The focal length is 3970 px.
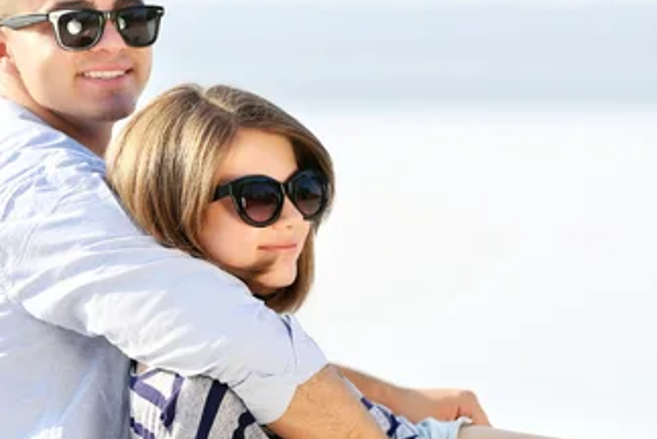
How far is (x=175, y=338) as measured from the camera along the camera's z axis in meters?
6.75

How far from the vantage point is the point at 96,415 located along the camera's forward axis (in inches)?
284

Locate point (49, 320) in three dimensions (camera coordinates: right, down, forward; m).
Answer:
(-0.50, 0.18, 7.16)

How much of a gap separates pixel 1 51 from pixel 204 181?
135 cm

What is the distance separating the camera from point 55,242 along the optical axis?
23.1 feet

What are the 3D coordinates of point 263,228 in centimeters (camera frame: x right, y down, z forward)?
(-12, 2, 714)

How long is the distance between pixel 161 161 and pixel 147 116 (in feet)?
0.43

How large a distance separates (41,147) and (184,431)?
0.95 meters

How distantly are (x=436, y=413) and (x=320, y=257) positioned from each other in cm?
781

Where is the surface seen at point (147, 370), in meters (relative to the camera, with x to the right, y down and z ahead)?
(-0.32, 0.27, 7.02)

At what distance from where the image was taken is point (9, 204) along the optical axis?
722 cm

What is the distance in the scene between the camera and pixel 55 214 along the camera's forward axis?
7.09 meters

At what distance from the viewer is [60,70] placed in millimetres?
7976

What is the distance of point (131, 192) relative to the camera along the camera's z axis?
713cm

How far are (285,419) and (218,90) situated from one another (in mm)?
715

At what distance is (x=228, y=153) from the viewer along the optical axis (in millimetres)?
7096

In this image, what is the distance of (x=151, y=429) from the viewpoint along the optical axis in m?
6.90
